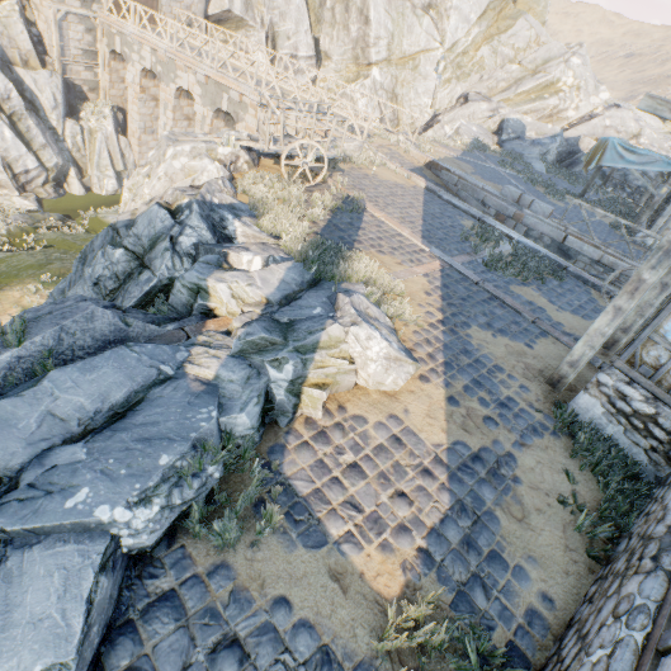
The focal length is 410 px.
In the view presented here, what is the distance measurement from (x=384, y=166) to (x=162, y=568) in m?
13.9

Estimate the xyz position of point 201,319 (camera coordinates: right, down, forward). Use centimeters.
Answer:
(-183, -24, 562)

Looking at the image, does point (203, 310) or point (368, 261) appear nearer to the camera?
point (203, 310)

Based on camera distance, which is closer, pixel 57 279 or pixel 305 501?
pixel 305 501

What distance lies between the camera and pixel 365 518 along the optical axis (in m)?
4.07

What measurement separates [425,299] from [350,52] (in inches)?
1209

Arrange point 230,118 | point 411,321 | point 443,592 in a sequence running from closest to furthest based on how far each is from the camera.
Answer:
point 443,592
point 411,321
point 230,118

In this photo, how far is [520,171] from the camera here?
2092 cm

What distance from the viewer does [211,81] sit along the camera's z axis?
18.7 meters

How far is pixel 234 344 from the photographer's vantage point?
474cm

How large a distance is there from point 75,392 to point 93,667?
214 centimetres

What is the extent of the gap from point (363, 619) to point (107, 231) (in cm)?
826

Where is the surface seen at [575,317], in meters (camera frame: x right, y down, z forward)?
(5.43, -0.42, 8.98)

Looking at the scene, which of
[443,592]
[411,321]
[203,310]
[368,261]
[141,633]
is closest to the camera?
[141,633]

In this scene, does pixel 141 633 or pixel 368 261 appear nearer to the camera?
pixel 141 633

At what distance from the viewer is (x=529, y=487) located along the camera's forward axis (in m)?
4.91

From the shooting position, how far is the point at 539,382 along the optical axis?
664cm

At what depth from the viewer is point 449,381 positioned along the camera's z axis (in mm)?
6019

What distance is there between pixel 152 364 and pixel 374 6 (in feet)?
113

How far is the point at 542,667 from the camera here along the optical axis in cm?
345

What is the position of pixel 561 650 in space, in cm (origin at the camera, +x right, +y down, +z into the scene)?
(185, 255, 341)

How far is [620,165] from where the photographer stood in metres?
16.3

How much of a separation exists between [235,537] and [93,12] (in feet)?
94.5
